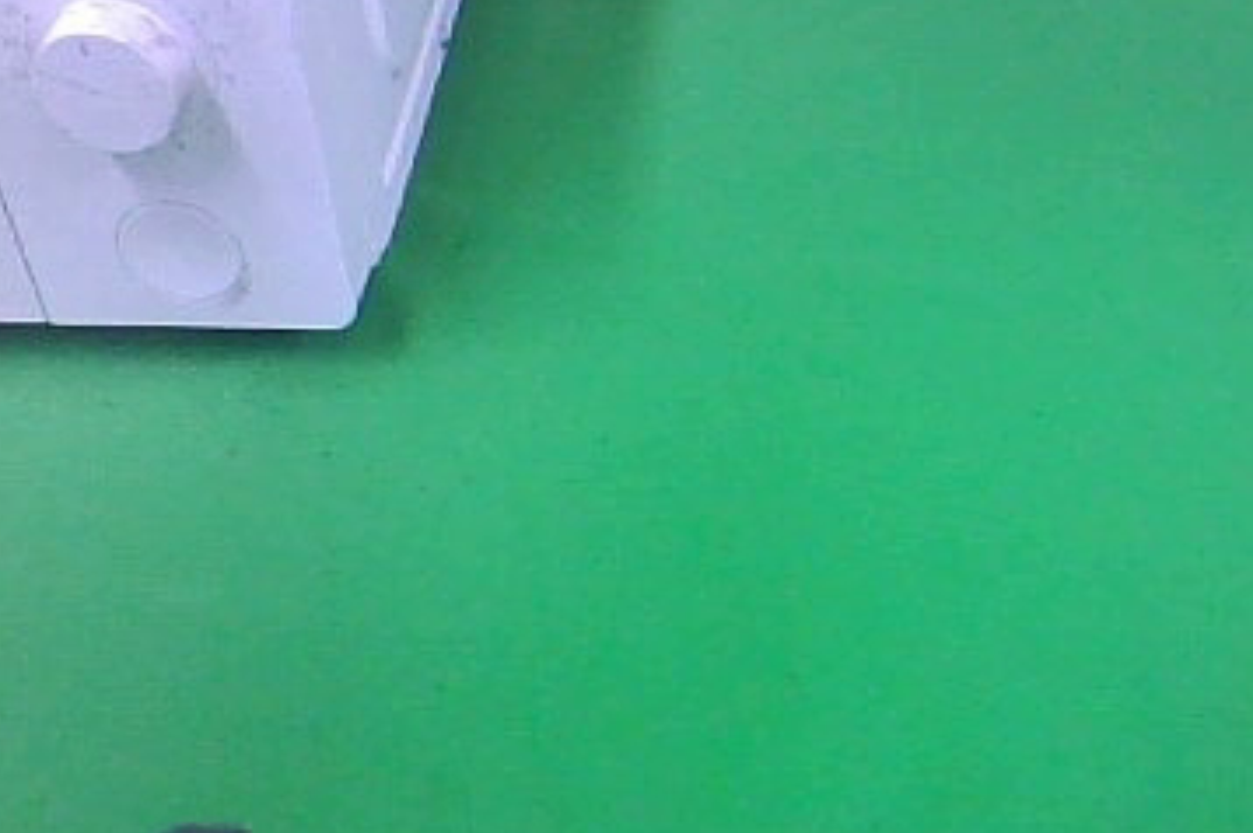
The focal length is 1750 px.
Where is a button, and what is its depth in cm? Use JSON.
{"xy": [176, 246], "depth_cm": 50.1}
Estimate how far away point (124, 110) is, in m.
0.452
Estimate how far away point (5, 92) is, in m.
0.467
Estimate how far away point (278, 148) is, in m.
0.478
